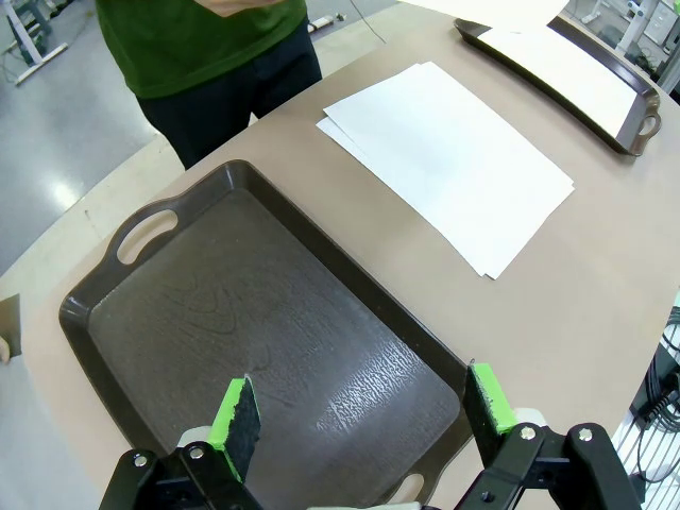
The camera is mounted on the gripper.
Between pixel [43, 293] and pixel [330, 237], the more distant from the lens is pixel [43, 293].
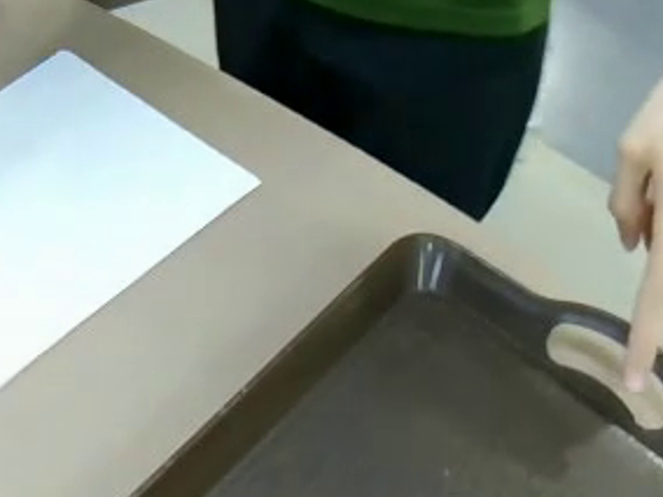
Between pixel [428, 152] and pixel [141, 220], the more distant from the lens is pixel [428, 152].
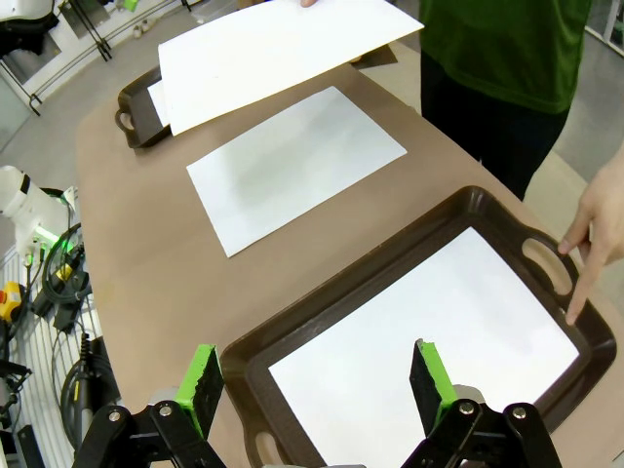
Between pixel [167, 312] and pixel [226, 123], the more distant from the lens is pixel [226, 123].
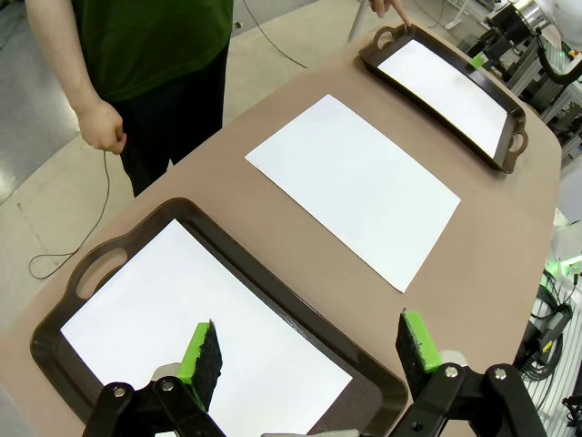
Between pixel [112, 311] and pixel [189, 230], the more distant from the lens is pixel [189, 230].
